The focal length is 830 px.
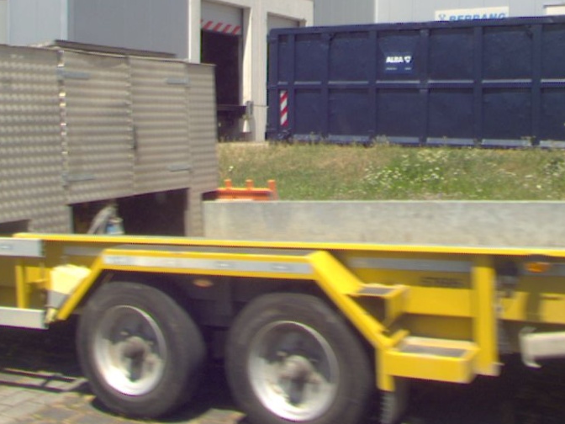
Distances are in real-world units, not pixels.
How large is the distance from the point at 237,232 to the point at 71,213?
5.57 ft

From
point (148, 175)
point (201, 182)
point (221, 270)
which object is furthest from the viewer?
point (201, 182)

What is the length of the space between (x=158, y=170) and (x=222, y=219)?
0.82 meters

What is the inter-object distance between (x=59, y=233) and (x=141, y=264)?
112 cm

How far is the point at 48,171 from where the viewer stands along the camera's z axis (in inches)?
205

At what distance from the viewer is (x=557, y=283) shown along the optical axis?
3630 millimetres

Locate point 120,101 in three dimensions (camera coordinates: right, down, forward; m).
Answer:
(-1.16, -0.76, 5.85)

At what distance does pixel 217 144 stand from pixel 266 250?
1.11 m

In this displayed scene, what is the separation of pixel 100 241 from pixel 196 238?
1097 millimetres

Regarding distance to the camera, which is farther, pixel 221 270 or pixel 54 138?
pixel 54 138

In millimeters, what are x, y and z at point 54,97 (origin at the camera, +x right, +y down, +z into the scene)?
(-1470, -709, 5250)

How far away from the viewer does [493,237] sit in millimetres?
5808

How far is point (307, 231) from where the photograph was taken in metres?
6.47

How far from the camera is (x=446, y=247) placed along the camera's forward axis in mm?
6001

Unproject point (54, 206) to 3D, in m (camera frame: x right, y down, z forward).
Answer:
(-1.46, -0.04, 5.26)

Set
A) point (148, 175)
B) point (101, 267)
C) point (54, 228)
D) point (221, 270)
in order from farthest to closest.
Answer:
point (148, 175), point (54, 228), point (101, 267), point (221, 270)

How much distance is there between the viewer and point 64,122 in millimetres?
5284

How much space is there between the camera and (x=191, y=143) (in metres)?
6.72

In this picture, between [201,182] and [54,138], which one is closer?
[54,138]

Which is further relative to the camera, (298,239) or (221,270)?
(298,239)

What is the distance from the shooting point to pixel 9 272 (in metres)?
5.09

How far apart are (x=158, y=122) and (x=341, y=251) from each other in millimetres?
1678

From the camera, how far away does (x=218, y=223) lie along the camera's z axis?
22.6 feet
